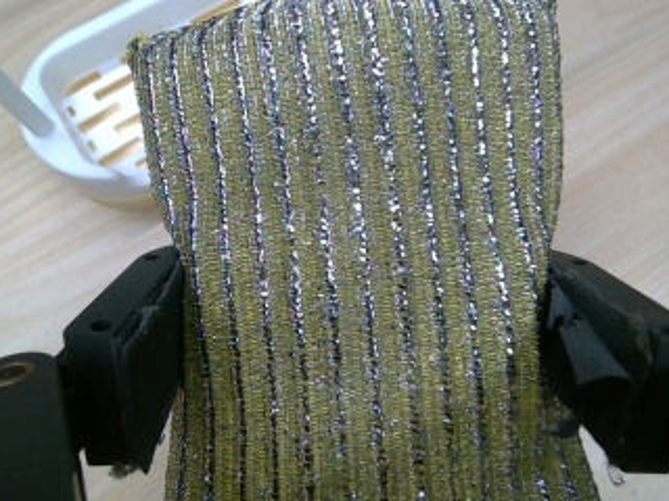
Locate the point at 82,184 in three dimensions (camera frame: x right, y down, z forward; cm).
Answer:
(-8.7, -2.3, 15.2)

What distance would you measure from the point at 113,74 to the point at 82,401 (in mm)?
149

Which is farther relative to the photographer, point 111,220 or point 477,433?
point 111,220

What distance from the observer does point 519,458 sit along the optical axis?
0.276 feet

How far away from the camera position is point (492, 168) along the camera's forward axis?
84 mm

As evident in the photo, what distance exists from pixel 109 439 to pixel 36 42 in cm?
20.0

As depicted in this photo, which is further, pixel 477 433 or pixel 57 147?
pixel 57 147

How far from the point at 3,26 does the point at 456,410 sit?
0.238 m

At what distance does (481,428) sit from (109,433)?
0.207 feet

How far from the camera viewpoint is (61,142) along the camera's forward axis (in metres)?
0.148

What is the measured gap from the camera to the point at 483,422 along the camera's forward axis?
3.32 inches

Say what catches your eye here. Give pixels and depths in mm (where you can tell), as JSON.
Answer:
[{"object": "glittery sponge", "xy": [350, 241]}, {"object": "white holder", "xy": [99, 99], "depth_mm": 167}]

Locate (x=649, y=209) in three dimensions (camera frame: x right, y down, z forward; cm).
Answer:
(12.0, -1.6, 17.7)

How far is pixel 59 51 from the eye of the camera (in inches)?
6.24

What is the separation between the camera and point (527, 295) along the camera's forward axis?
8.4cm

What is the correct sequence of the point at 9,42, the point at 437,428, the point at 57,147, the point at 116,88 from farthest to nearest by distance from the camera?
the point at 9,42 → the point at 116,88 → the point at 57,147 → the point at 437,428

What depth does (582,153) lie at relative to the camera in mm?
182

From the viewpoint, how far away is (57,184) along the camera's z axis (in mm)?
173
